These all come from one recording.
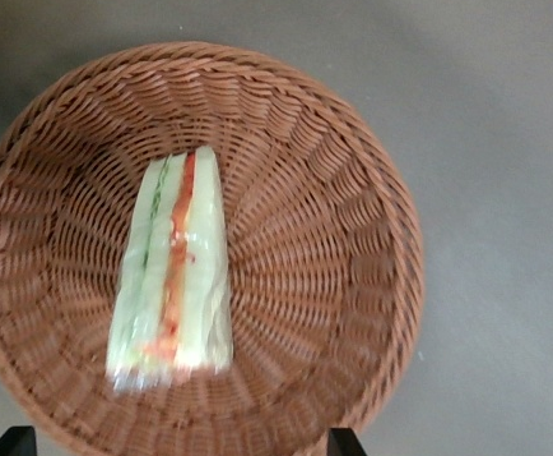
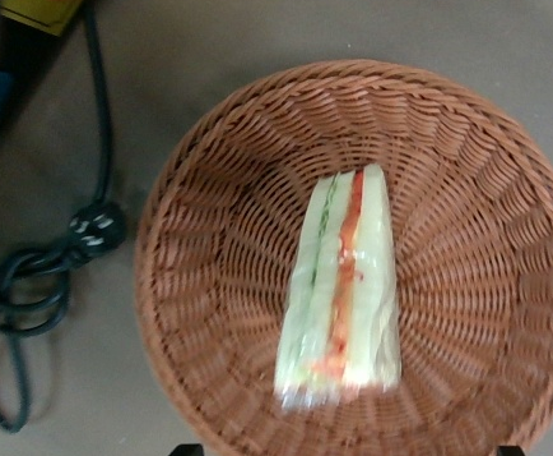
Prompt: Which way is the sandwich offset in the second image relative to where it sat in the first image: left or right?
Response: Right

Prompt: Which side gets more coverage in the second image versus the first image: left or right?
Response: Left

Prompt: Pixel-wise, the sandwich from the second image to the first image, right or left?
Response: Left

